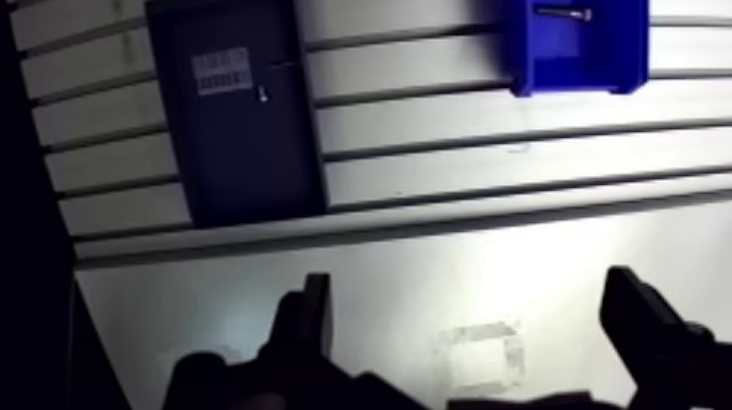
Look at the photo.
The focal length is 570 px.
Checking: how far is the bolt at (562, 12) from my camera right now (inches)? 17.0 inches
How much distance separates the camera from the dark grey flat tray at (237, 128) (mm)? 486 millimeters
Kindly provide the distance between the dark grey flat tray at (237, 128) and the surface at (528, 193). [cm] 27.1 centimeters
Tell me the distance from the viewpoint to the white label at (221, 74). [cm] 46.7 centimeters
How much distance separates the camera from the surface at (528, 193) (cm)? 51.1 centimeters
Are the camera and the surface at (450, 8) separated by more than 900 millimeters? No
